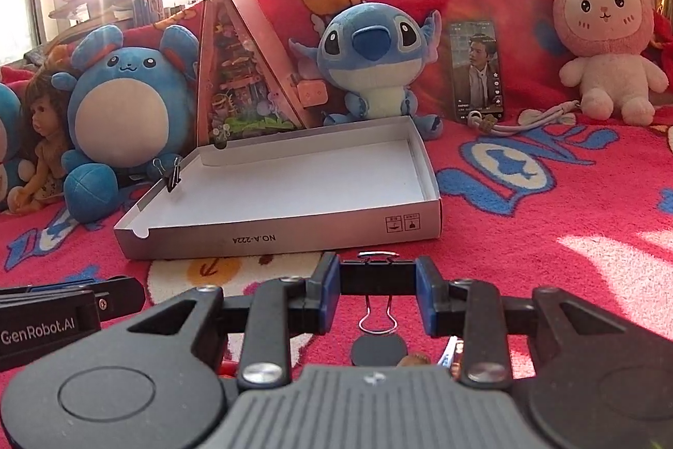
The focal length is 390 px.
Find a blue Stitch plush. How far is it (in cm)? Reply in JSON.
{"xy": [373, 48], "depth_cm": 46.9}
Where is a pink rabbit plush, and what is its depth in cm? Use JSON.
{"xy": [603, 16], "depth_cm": 46.3}
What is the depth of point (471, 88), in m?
0.566
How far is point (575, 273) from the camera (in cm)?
24.3
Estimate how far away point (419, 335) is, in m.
0.223
